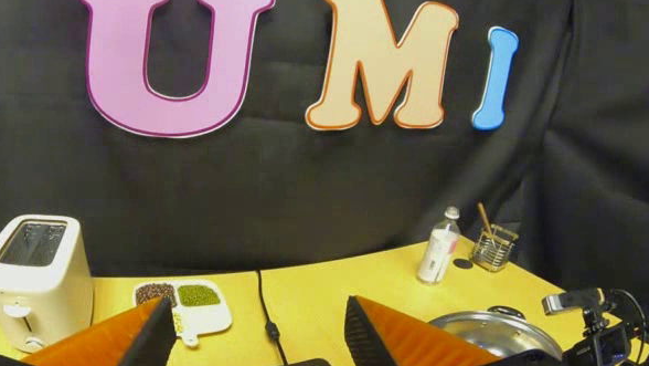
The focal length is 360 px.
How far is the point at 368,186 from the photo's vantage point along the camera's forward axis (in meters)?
0.73

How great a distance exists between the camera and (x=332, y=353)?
1.586 ft

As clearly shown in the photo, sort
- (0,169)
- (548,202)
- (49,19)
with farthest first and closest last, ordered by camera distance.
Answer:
(548,202) > (0,169) > (49,19)

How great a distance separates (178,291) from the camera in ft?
1.78

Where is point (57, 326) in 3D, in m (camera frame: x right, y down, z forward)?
(-0.311, 0.219, 0.310)

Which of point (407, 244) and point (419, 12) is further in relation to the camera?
point (407, 244)

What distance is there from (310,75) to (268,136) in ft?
0.45

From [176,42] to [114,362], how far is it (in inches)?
19.86

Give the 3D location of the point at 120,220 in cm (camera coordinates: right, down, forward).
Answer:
(-35.4, 8.5, 54.8)

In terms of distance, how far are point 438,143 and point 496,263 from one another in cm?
35.1

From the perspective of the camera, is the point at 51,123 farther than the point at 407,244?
No

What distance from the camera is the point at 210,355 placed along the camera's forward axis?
432 millimetres

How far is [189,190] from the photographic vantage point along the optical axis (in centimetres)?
57.3

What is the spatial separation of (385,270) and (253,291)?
11.60 inches

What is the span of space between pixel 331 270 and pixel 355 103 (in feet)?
1.26

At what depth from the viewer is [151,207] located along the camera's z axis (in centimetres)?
56.1

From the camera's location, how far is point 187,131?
20.54 inches

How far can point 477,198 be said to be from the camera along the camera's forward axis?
917 mm

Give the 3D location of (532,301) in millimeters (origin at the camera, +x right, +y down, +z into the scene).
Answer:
(460, 299, 630)

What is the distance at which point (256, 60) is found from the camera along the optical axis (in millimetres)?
512

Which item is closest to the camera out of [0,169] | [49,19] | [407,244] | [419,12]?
[49,19]

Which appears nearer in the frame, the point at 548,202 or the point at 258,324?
the point at 258,324

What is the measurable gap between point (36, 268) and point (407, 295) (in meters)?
0.63
